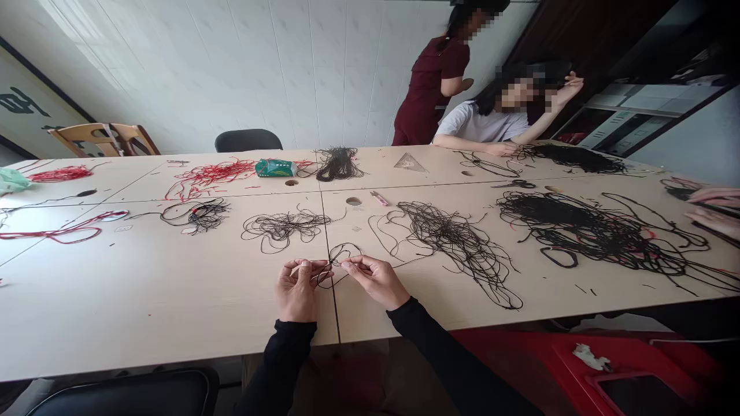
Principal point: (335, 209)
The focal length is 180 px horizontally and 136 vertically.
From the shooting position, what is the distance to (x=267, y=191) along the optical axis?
64.4cm

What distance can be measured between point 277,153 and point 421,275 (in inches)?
37.47

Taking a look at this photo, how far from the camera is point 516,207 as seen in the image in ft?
1.782

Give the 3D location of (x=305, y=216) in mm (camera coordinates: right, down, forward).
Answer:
(-86, 28, 522)

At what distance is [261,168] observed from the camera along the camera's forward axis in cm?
69.0

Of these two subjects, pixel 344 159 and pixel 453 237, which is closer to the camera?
pixel 453 237

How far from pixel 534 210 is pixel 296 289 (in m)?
0.705

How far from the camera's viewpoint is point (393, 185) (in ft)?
2.169

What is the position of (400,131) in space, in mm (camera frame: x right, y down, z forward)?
(548, -874, 1548)

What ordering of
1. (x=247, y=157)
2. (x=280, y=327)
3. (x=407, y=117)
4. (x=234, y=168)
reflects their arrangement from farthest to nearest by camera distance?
1. (x=407, y=117)
2. (x=247, y=157)
3. (x=234, y=168)
4. (x=280, y=327)

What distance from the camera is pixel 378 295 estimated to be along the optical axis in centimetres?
28.4

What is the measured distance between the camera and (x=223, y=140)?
129.2 cm

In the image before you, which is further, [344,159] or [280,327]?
[344,159]

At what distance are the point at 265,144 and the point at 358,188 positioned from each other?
1049 millimetres

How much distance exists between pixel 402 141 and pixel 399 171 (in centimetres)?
109.2

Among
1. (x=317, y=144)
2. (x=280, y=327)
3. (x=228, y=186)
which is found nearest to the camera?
(x=280, y=327)

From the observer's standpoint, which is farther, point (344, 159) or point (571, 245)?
point (344, 159)

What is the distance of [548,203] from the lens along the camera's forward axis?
559 mm

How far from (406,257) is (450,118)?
1.073m

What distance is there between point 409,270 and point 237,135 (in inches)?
58.94

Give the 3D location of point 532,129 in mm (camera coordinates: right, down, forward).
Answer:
(1024, -548, 947)

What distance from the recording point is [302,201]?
58.5 cm

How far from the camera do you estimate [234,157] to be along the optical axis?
35.50 inches
